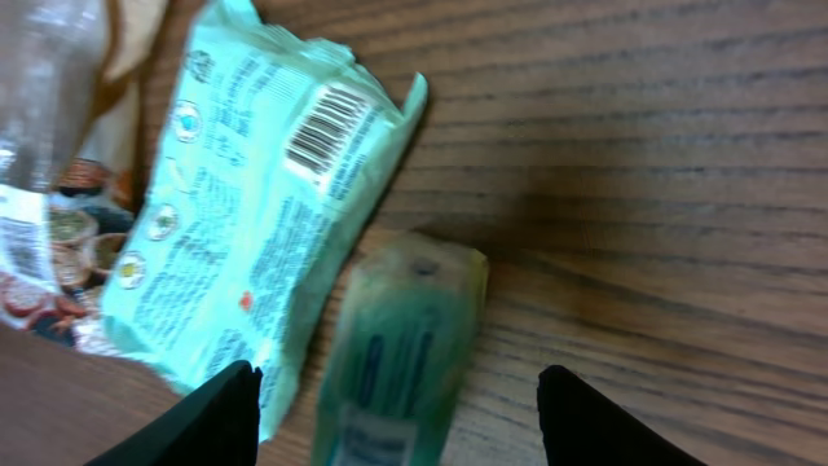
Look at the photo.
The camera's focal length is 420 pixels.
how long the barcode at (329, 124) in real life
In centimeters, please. 2.4 centimeters
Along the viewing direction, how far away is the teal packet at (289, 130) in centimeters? 11.2 centimeters
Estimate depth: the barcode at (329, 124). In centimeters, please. 11.1 centimeters
